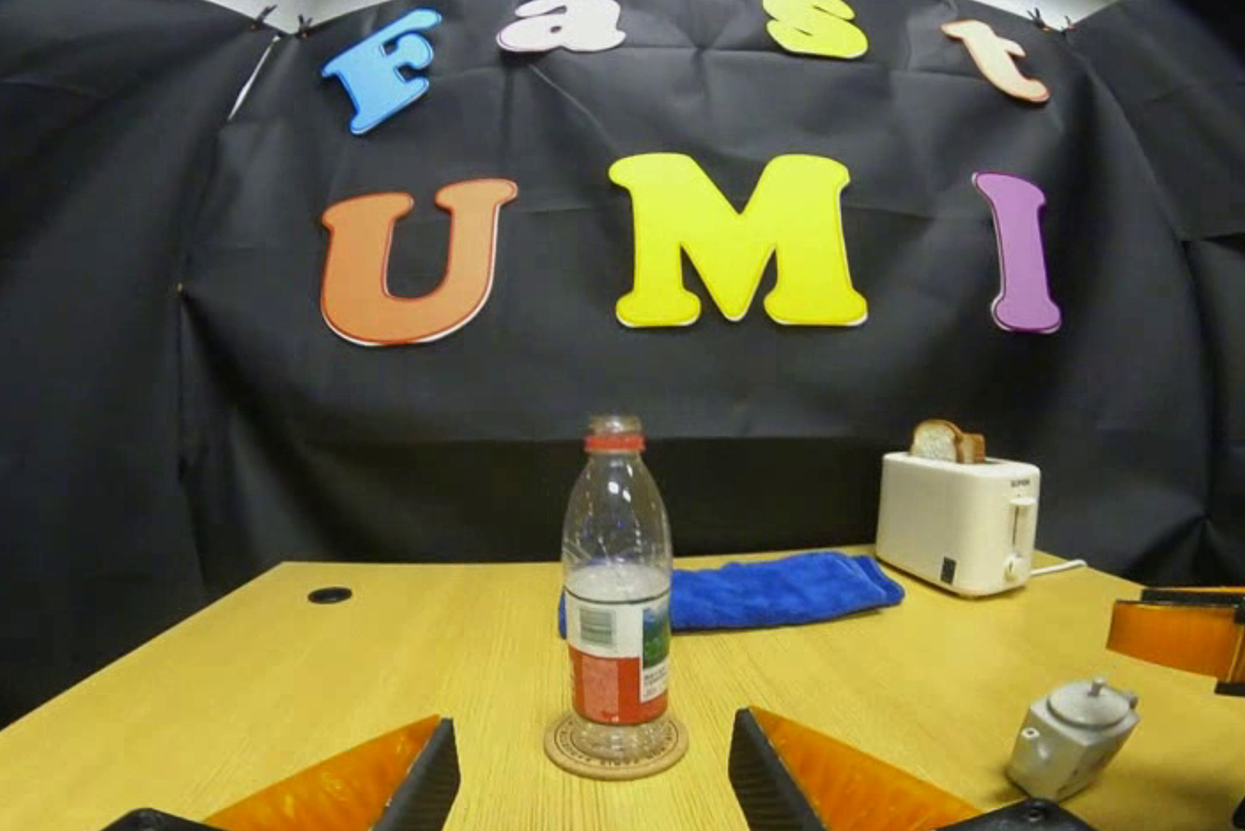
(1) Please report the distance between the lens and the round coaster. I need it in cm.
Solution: ~28.9cm.
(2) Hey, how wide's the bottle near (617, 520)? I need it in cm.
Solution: ~5.2cm.
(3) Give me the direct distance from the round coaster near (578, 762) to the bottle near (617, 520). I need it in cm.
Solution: ~16.7cm.
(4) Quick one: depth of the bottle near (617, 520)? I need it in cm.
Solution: ~26.2cm.
